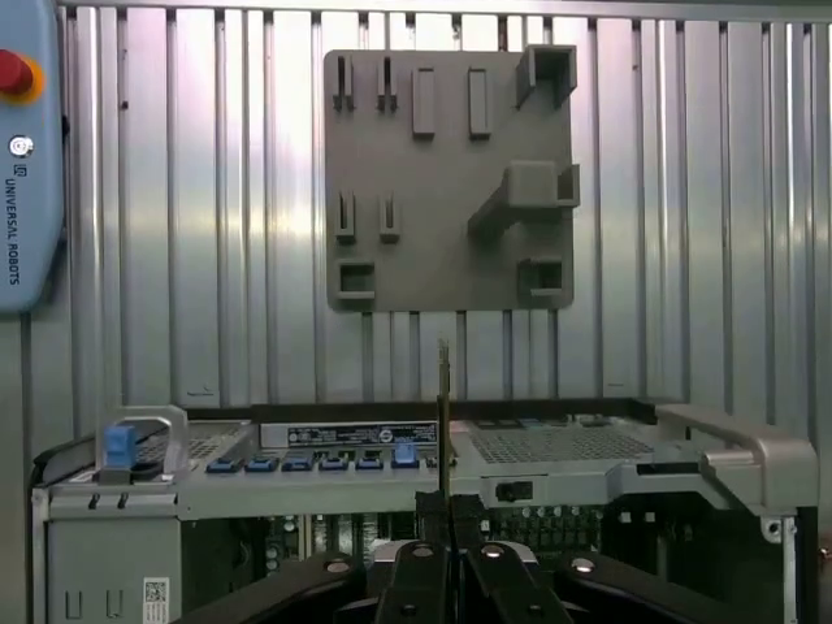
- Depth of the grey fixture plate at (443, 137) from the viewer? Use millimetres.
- About 429 millimetres.
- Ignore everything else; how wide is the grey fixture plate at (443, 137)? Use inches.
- Roughly 7.9 inches.
